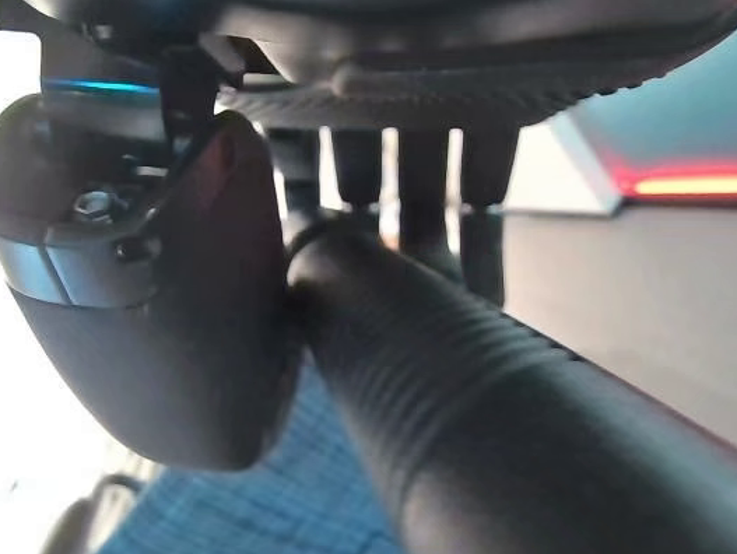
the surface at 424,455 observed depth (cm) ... 6.1
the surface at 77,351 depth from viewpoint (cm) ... 7.3
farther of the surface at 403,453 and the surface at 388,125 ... surface at 388,125
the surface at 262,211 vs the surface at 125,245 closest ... surface at 125,245
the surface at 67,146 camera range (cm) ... 6.5
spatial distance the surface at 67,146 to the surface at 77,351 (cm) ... 3.4
